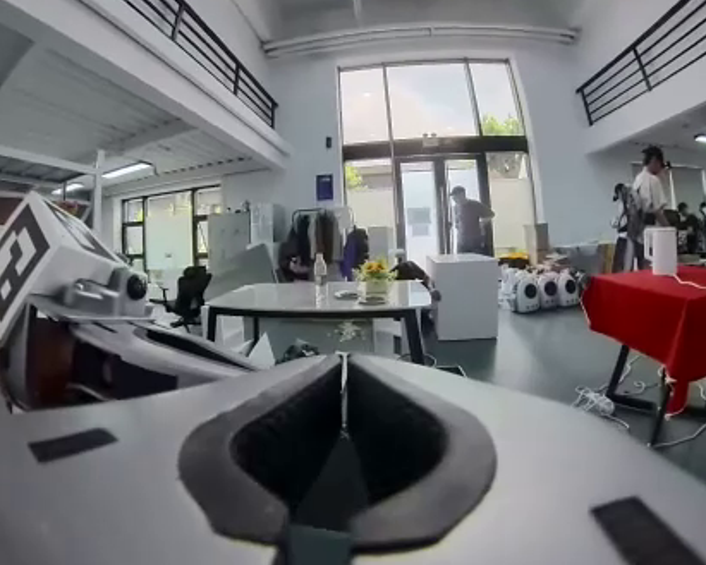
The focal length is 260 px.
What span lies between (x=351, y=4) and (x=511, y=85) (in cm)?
362.6

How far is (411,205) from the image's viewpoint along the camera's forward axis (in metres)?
4.44

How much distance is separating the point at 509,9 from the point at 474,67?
149.5 centimetres

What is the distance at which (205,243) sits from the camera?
4.96m

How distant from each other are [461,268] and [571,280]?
189.3cm

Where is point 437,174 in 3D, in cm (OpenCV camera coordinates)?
(155.0, -191.0, 426.0)

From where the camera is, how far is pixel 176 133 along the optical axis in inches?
95.24

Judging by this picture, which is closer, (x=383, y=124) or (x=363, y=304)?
(x=363, y=304)

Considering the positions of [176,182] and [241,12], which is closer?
[241,12]

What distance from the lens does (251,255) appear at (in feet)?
13.14

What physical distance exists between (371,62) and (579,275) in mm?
5053

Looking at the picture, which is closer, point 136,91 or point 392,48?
point 136,91

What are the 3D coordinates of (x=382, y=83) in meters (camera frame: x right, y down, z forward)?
(0.595, -3.744, 3.958)

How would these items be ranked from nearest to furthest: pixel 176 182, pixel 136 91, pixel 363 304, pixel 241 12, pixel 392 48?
pixel 363 304, pixel 136 91, pixel 241 12, pixel 392 48, pixel 176 182

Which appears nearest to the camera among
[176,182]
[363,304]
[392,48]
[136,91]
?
[363,304]

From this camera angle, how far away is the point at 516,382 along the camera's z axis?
1.67m

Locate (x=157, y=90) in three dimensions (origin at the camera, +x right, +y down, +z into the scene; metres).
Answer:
(-1.683, -1.538, 1.449)

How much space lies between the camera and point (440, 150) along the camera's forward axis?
411.6 centimetres

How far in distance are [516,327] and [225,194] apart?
16.865 feet

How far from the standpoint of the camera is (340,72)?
3973 mm

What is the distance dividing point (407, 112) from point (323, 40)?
209.8 cm

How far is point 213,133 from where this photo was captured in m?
2.48

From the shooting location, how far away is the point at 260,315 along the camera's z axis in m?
1.22
